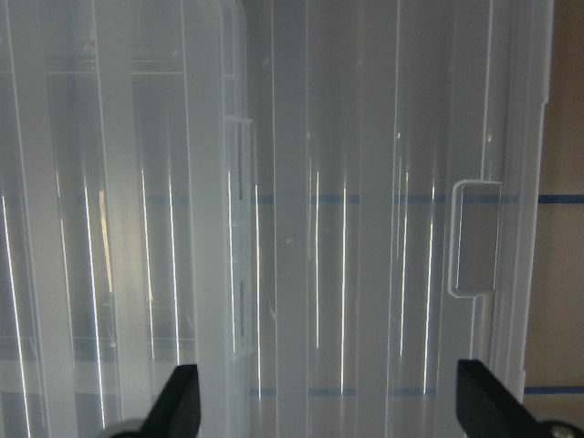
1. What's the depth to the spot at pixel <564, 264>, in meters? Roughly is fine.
0.50 m
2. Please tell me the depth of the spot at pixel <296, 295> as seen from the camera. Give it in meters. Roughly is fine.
0.51 m
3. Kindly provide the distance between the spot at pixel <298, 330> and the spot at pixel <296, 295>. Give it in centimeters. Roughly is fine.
4 cm
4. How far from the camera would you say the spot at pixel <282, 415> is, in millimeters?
531 mm
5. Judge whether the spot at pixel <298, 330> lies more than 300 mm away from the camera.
yep
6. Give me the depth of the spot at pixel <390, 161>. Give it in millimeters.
483 mm
